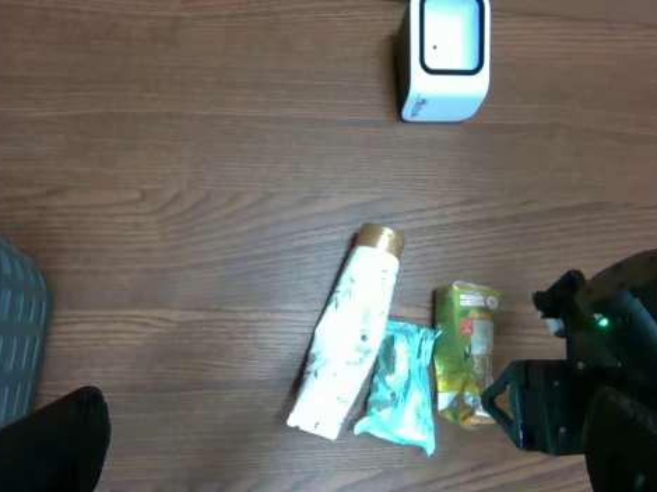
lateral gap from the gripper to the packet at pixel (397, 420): 5 centimetres right.
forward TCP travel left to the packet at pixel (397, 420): 24 centimetres.
